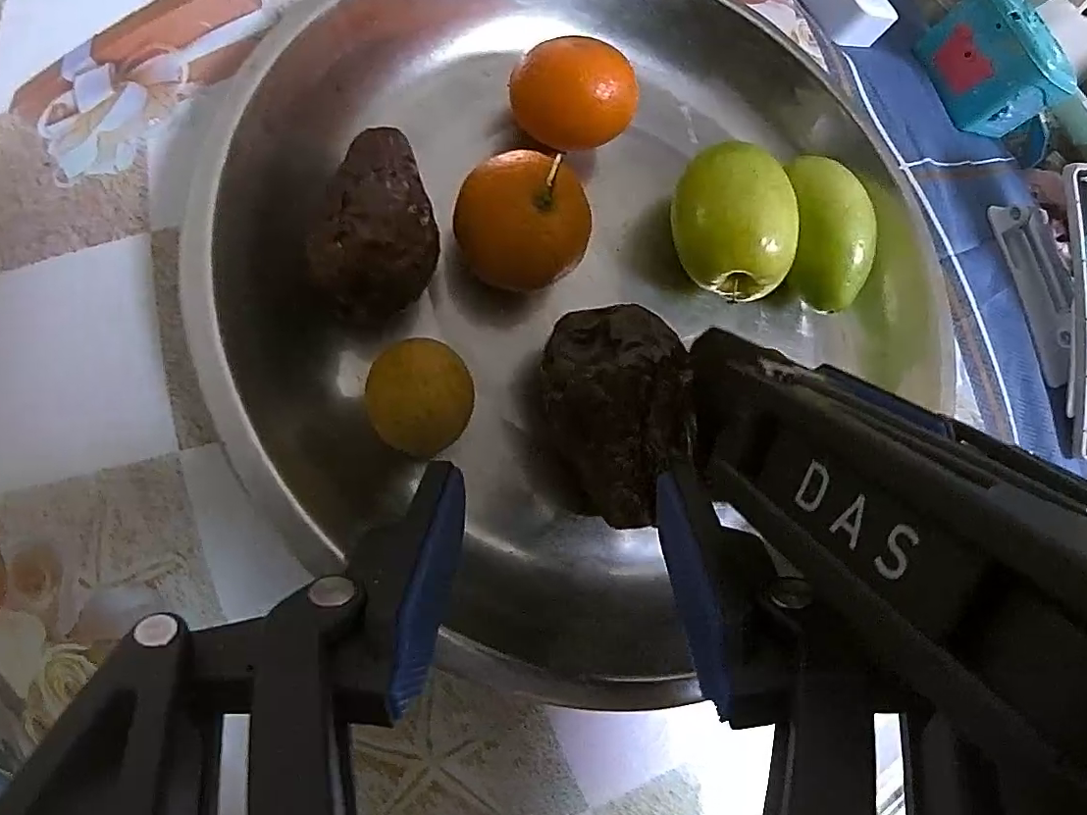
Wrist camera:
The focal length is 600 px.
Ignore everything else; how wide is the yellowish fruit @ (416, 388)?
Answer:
25 millimeters
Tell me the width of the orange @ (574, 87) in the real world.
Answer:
38 millimeters
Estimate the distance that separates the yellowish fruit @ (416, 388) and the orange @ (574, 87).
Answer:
95 millimeters
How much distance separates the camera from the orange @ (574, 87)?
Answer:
163 millimeters
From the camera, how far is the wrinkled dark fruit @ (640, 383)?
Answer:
131 millimeters
